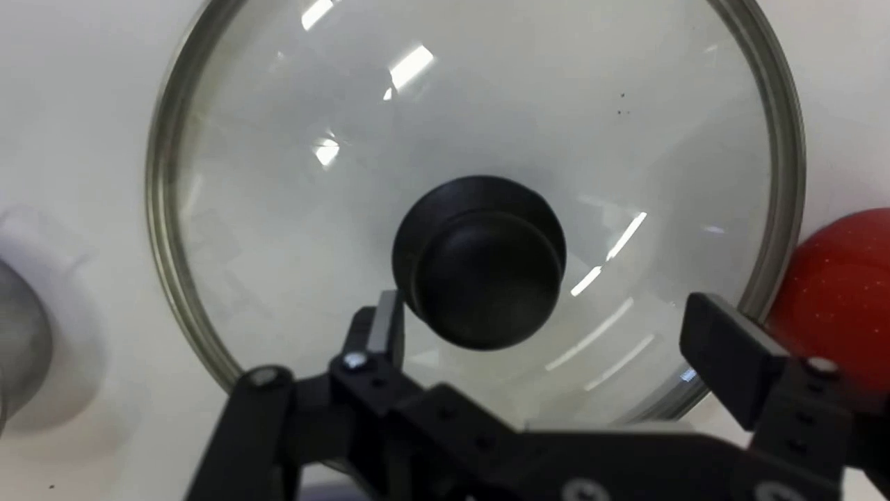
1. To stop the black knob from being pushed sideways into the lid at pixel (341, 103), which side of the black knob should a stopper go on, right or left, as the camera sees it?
Left.
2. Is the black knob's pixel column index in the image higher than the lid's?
Yes.
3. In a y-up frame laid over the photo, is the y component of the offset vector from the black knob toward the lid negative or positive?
Positive.
